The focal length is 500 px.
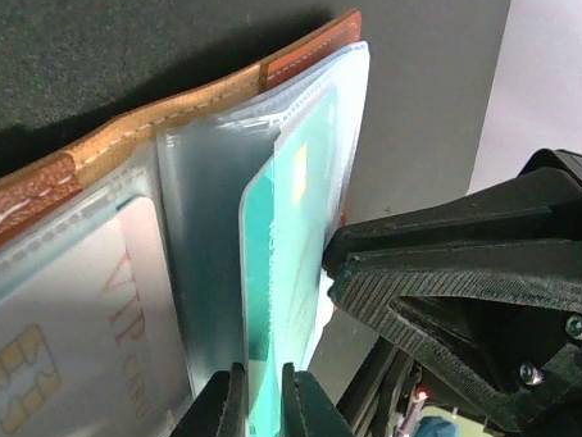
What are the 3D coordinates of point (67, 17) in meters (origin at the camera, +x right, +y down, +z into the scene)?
(-0.028, -0.025, 0.062)

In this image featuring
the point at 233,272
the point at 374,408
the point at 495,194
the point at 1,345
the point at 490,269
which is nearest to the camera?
the point at 1,345

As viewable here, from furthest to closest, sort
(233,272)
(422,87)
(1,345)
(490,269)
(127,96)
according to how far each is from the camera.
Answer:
(422,87)
(490,269)
(233,272)
(127,96)
(1,345)

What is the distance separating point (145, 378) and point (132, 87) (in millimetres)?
46

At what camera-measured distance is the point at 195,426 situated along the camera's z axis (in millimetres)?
68

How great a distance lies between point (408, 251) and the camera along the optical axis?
137 millimetres

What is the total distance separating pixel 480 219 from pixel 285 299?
68mm

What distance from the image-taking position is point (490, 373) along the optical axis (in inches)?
6.03

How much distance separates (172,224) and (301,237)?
0.038 meters

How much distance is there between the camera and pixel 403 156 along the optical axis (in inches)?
9.95

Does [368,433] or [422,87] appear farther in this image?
[368,433]

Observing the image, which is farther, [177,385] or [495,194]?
[495,194]

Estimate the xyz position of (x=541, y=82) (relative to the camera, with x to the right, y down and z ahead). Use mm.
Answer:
(296, -161, 612)

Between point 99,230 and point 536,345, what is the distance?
0.129m

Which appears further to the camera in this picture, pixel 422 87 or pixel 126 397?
pixel 422 87

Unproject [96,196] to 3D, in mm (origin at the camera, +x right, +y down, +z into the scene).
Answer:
(-25, -3, 64)

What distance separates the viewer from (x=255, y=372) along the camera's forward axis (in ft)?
0.339

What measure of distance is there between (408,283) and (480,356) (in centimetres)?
4.4

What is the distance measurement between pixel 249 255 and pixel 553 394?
0.107 metres

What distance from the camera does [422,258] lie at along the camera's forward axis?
5.26 inches

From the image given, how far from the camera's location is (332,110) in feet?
0.373

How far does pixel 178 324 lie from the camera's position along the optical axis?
0.093m

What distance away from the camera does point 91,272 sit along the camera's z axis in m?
0.064
